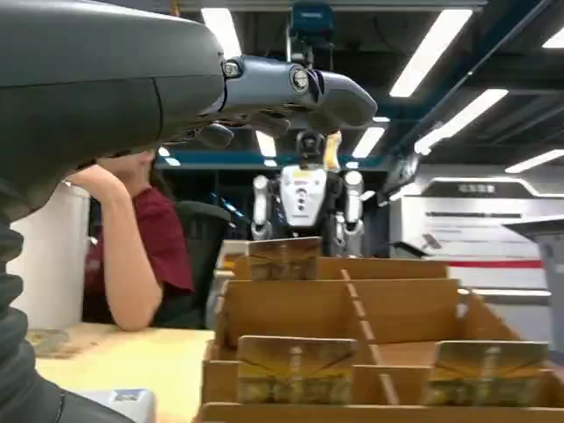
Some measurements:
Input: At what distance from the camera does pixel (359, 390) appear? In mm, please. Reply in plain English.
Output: The depth of pixel (359, 390) is 208mm.
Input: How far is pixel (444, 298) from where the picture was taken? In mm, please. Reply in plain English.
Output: From the lens, pixel (444, 298) is about 314mm away.
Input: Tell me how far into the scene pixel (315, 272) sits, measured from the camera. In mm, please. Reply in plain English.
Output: From the lens, pixel (315, 272) is about 294mm away.
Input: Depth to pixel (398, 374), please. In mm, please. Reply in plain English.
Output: In this image, the depth of pixel (398, 374) is roughly 208mm.
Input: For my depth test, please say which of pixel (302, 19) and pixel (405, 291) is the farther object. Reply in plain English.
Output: For pixel (302, 19) versus pixel (405, 291), the deeper object is pixel (302, 19).
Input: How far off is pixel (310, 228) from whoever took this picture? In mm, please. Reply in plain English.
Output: The camera sees pixel (310, 228) at a depth of 2233mm.
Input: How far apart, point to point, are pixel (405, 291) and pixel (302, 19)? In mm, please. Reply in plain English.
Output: A string stretched from pixel (405, 291) to pixel (302, 19) would measure 2401mm.
